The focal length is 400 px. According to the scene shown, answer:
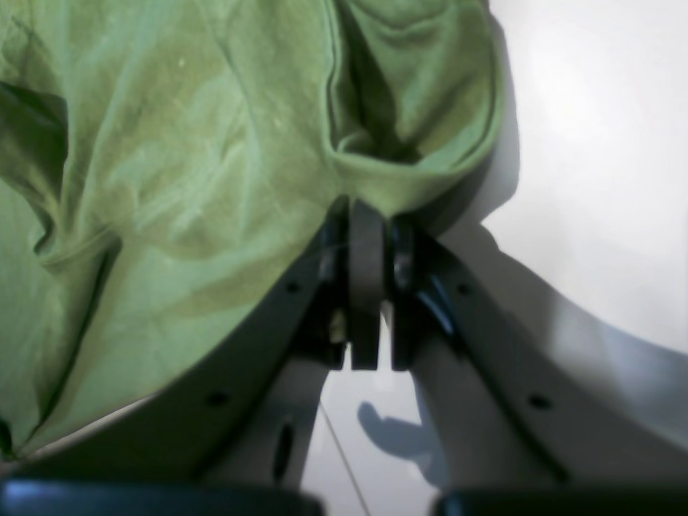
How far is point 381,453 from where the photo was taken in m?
0.143

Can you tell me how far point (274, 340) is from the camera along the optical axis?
2.77 inches

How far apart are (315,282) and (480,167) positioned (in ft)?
0.171

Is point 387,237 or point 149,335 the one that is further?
point 149,335

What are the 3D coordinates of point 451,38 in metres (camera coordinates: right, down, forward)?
(0.027, -0.054, 0.096)

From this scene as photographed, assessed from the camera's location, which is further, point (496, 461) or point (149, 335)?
point (149, 335)

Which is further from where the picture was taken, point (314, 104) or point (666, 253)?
point (314, 104)

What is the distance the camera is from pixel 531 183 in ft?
0.318

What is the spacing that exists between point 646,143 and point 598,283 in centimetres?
3.3

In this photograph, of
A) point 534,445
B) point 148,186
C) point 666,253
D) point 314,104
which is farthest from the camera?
point 148,186

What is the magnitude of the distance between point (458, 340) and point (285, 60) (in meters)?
0.101

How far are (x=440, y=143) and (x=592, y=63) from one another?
1.50 inches

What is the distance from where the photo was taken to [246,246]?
0.151 meters

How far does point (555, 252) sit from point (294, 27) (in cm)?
9.9

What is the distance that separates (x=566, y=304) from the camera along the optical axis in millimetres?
96

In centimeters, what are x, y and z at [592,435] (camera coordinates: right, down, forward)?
(3.2, 2.3, 4.9)

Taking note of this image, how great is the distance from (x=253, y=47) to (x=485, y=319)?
10.9cm

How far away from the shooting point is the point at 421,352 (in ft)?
0.296

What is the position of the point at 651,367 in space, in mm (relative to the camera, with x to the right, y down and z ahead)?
(71, 26, 87)

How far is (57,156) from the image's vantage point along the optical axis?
0.249 meters

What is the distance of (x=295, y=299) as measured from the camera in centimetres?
8.1

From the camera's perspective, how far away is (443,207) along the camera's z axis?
108mm

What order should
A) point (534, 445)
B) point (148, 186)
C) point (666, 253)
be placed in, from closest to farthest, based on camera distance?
point (534, 445), point (666, 253), point (148, 186)
